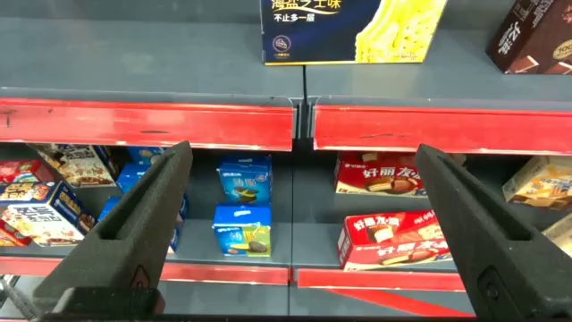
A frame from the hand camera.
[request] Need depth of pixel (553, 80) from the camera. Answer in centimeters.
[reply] The distance from the camera to pixel (553, 80) is 28.3 cm.
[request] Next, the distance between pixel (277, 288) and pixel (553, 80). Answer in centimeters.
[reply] Pixel (277, 288) and pixel (553, 80) are 56.3 cm apart.
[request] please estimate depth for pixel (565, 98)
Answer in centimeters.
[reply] Looking through the camera, pixel (565, 98) is about 26.4 cm away.
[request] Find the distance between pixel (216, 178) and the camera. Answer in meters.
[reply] Seen from the camera, pixel (216, 178) lies at a depth of 0.684 m.
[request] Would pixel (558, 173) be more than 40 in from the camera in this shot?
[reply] no
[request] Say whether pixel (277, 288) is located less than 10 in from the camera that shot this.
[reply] no
